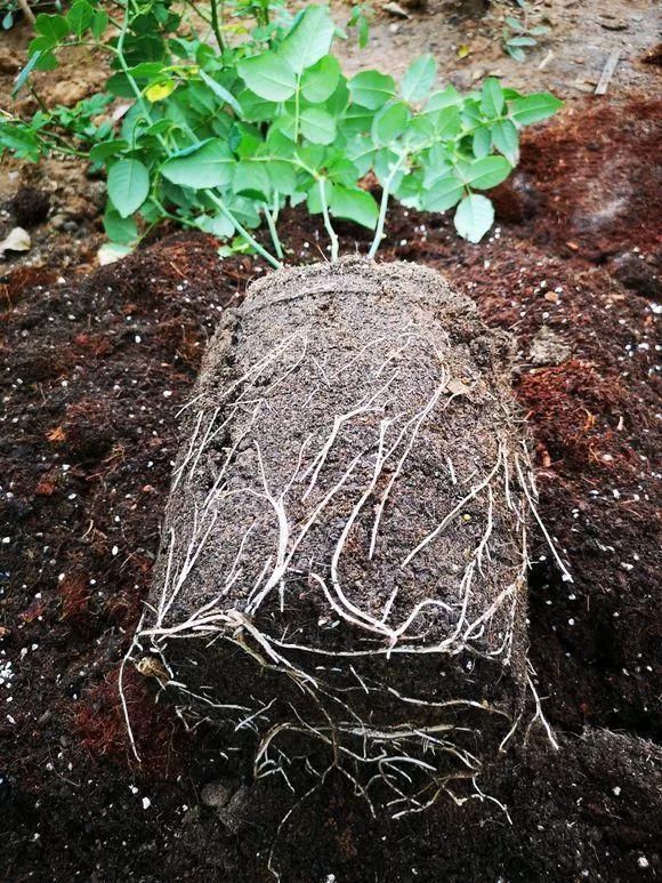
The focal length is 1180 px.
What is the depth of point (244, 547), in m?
0.548
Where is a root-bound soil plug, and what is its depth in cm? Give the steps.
Position in the image: (349, 538)
Opposite edges: (349, 259), (354, 785)
Size in pixels = sqrt((354 - 349)^2 + (785 - 259)^2) = 526 px
Physical size ≈ 25.4 cm
Depth = focal length * physical size / size in pixels = 1180 * 25.4 / 526 = 57.0 cm
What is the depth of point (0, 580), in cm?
67.9
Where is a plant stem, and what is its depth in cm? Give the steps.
Position in the image: (384, 209)
Opposite edges: (371, 257), (401, 157)
Size in pixels = sqrt((401 - 371)^2 + (257 - 157)^2) = 104 px
Physical size ≈ 6.7 cm
Depth = focal length * physical size / size in pixels = 1180 * 6.7 / 104 = 76.0 cm
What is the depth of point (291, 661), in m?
0.537
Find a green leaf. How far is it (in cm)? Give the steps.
Position in the image: (201, 166)
Opposite edges: (162, 174), (233, 159)
Size in pixels = sqrt((233 - 162)^2 + (174 - 159)^2) = 73 px
Physical size ≈ 4.4 cm
Depth = focal length * physical size / size in pixels = 1180 * 4.4 / 73 = 71.1 cm
